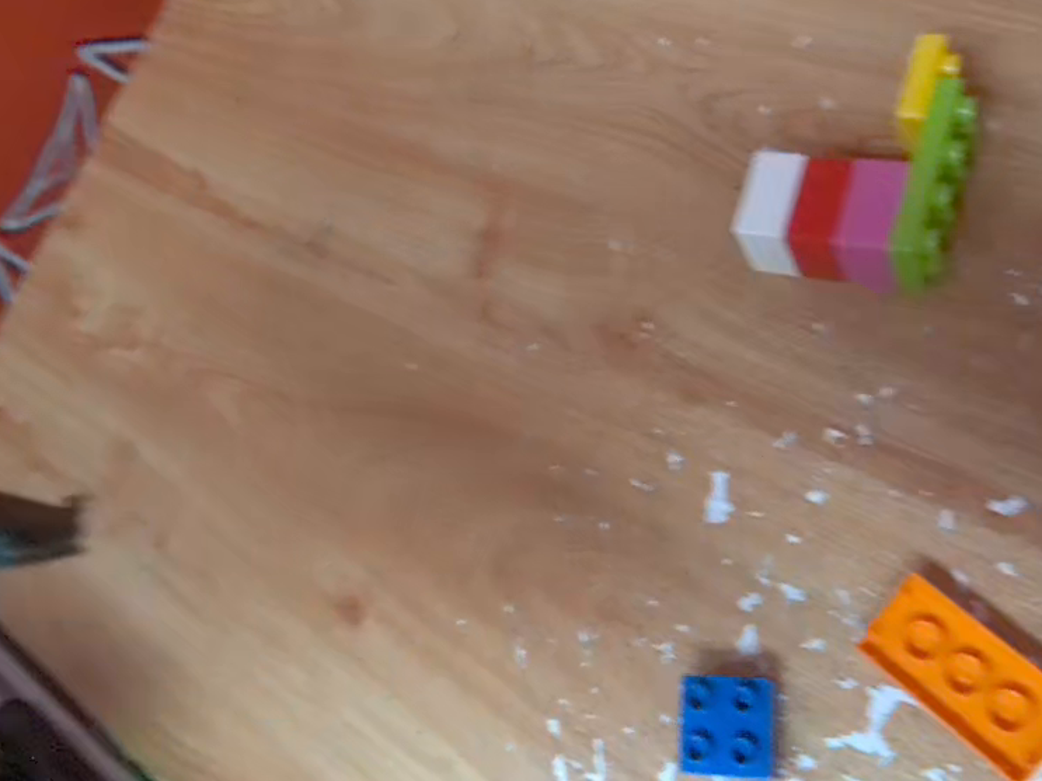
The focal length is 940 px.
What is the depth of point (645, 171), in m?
0.42
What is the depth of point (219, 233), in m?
0.53
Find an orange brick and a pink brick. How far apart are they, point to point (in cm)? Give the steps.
Orange brick: pixel (933, 648), depth ≈ 31.3 cm
Pink brick: pixel (877, 187), depth ≈ 33.8 cm
Gap across the image ≈ 15.1 cm
Depth gap = 33.8 − 31.3 = 2.5 cm
Total distance = √(gap across the image² + depth gap²) = √(15.1² + 2.5²) = 15.3 cm
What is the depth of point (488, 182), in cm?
45.6
